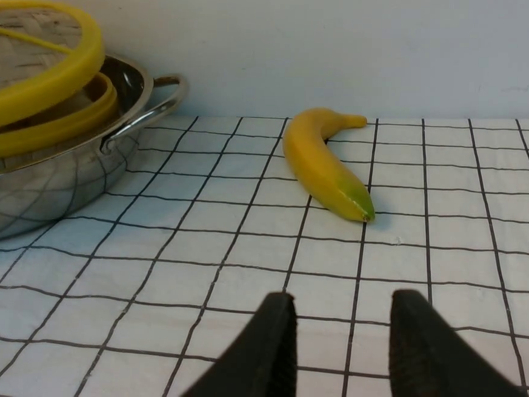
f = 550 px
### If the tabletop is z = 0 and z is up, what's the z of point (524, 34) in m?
0.092 metres

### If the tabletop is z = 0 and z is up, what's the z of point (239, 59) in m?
0.065 metres

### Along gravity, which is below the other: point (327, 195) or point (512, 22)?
point (327, 195)

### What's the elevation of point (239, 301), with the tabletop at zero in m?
0.000 metres

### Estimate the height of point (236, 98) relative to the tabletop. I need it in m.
0.020 metres

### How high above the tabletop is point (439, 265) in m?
0.000 metres

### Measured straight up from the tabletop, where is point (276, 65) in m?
0.059 metres

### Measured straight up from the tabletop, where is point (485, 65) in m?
0.060 metres

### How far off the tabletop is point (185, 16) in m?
0.109 metres

